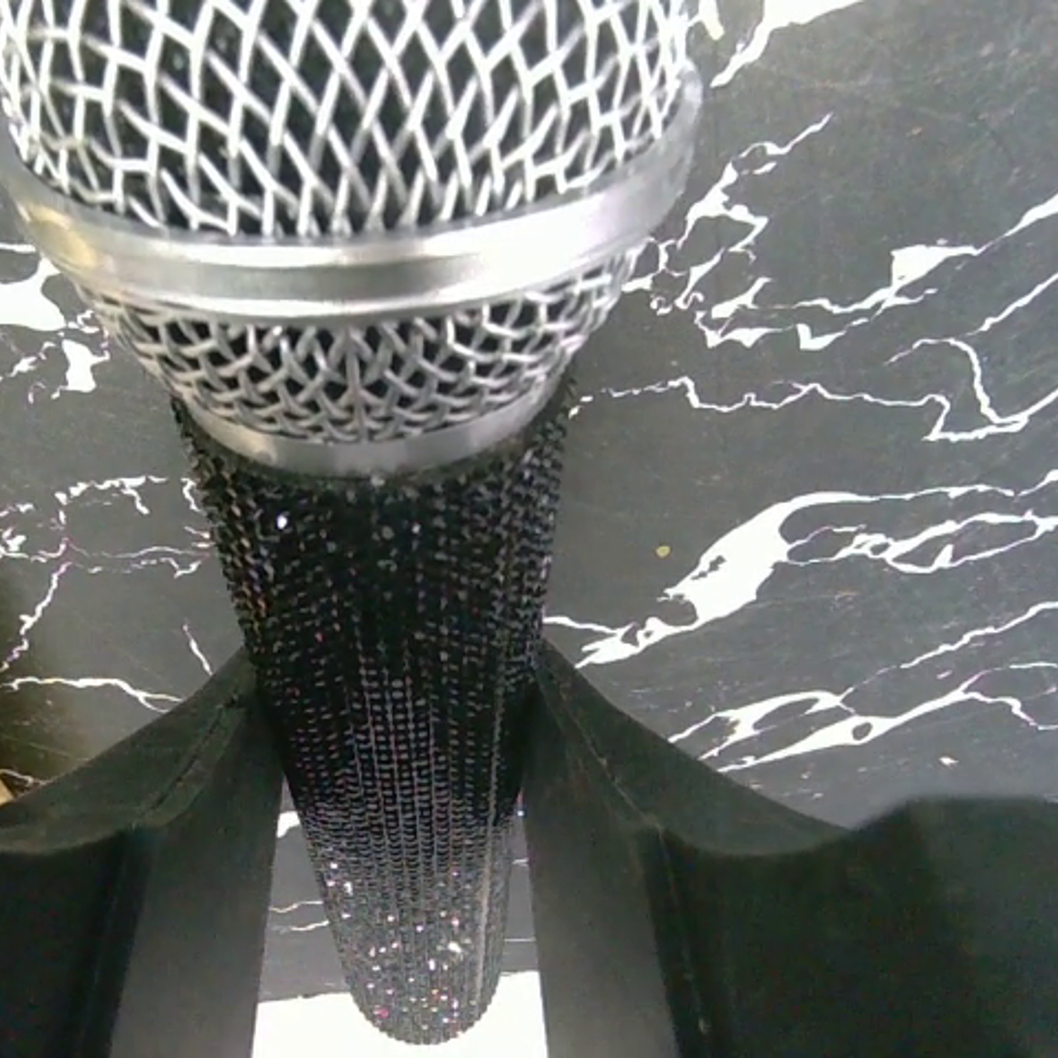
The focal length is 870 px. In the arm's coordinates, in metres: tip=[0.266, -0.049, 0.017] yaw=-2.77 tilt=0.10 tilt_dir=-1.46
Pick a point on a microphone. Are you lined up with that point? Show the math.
Microphone: pixel (355, 219)
Spot straight below the gripper: (404, 652)
Error right in the picture ≈ -0.003 m
Error up in the picture ≈ 0.094 m
Picture right, in the arm's axes = (cos(yaw), sin(yaw)) = (cos(-2.77), sin(-2.77)) = (-0.932, -0.363)
Picture up, in the arm's axes = (-sin(yaw), cos(yaw)) = (0.363, -0.932)
Move = error right × picture right + error up × picture up = -0.003 × (-0.932, -0.363) + 0.094 × (0.363, -0.932) = (0.037, -0.087) m
New position = tip + move = (0.266, -0.049) + (0.037, -0.087) = (0.303, -0.136) m
Length of the move = √(0.037² + (-0.087)²) = 0.095 m
Lined up (within 0.02 m)? 0.095 ≥ 0.02, so no
